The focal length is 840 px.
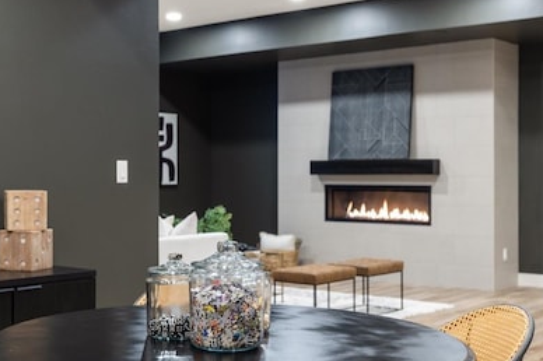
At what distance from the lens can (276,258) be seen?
8.98 m

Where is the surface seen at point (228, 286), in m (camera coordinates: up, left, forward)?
(-0.23, 0.09, 1.84)

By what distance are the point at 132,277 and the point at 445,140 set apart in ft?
16.2

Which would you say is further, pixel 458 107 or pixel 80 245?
pixel 458 107

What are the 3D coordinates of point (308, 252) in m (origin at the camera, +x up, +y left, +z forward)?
(-0.81, -0.41, 9.46)

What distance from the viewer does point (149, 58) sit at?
4365mm

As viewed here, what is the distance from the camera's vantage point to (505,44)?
27.5ft

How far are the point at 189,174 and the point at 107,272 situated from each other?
6.78m

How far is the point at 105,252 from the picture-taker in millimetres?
4135

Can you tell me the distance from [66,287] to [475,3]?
5.11m

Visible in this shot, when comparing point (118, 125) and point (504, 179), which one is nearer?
point (118, 125)

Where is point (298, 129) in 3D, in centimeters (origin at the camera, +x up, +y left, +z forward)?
(58, -31, 956)

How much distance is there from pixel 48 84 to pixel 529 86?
19.6 ft

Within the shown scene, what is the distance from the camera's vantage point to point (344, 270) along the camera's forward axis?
6651 millimetres

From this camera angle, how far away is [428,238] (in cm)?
863

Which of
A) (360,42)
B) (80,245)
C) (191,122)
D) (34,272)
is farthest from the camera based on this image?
(191,122)

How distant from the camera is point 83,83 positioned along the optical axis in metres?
4.03

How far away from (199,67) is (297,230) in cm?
231

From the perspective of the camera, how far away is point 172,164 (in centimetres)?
1058

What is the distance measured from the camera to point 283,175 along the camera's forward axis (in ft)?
31.8

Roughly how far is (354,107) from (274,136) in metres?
1.75

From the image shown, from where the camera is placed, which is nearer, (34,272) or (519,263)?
(34,272)

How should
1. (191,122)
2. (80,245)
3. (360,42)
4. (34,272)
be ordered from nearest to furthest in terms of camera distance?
1. (34,272)
2. (80,245)
3. (360,42)
4. (191,122)
